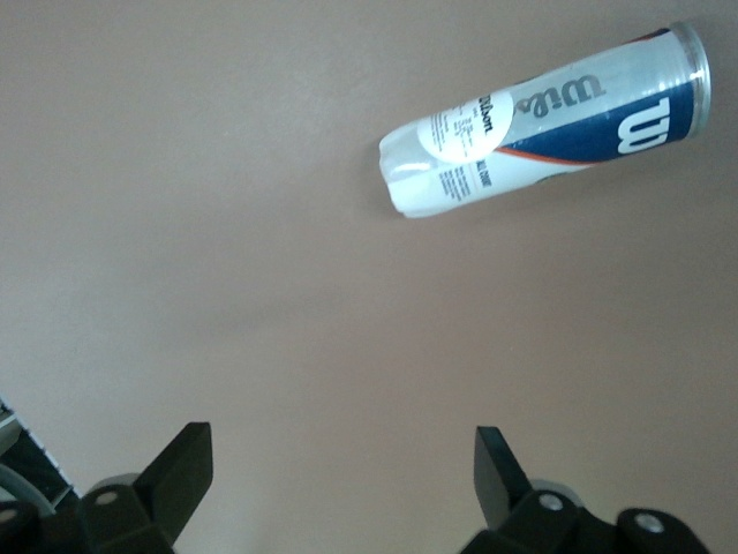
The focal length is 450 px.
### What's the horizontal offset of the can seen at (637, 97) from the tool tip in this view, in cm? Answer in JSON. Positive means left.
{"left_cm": -17.8}

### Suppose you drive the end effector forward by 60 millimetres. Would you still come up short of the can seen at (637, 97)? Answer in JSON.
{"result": true}

